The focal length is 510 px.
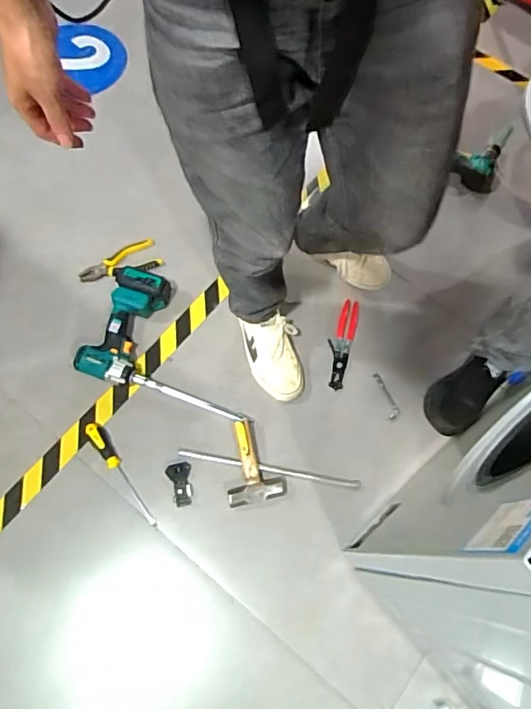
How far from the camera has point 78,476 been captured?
3.386ft

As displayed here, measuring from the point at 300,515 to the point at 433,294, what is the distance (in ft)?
2.073

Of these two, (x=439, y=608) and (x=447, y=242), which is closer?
(x=439, y=608)

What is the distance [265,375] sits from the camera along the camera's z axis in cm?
104.6

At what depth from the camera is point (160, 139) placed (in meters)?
1.406

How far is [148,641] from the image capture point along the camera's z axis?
94.8cm

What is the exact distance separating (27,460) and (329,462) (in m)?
0.619

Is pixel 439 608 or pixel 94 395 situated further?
pixel 94 395

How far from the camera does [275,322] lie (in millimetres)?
1069

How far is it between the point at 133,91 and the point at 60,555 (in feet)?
3.982

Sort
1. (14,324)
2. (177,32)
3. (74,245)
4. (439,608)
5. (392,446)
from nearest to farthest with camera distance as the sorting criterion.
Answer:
(177,32) → (439,608) → (392,446) → (14,324) → (74,245)

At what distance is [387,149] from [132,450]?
2.445ft

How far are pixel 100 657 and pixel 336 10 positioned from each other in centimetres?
104.6

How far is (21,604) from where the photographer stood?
0.945m

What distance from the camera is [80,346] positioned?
111.2 centimetres

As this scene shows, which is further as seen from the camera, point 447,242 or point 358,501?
point 447,242

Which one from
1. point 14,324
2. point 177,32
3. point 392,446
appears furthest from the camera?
point 14,324

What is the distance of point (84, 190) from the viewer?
1.333 m

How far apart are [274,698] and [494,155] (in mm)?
1338

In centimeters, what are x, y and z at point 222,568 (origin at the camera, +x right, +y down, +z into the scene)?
(-8.0, 40.2, 95.4)

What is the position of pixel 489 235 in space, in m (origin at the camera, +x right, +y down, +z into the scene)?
(0.567, -0.300, 1.285)

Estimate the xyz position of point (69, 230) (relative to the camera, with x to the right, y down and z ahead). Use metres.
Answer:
(-0.502, -0.317, 1.301)

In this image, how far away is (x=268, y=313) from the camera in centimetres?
106.0
